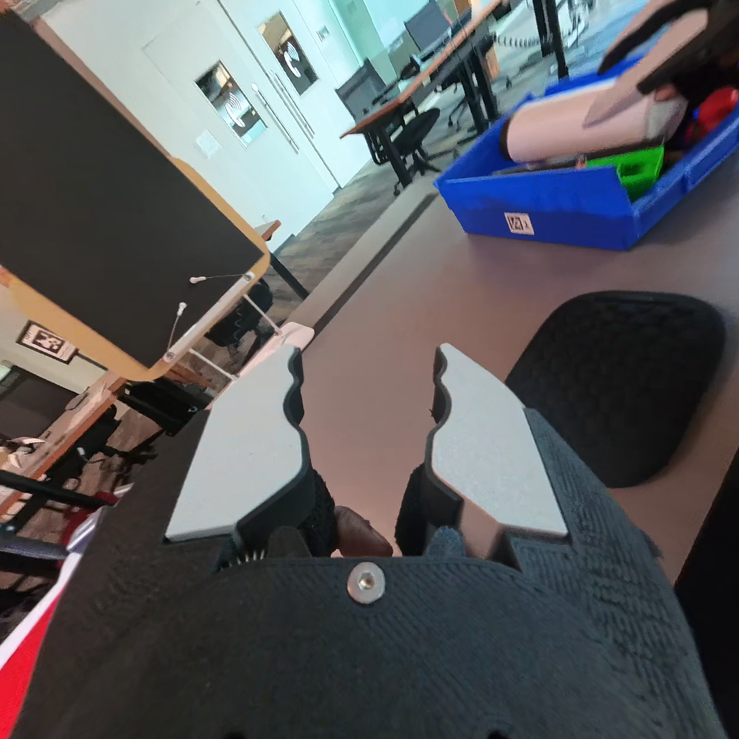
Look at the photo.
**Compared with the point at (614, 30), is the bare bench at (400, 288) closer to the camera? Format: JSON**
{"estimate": true}

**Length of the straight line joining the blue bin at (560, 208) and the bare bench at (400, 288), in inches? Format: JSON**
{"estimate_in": 11}

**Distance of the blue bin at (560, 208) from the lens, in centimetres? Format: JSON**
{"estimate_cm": 35}

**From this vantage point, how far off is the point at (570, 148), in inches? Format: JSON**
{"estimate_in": 16}

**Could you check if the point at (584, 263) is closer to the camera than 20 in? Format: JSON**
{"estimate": true}

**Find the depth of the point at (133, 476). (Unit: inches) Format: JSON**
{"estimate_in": 92}

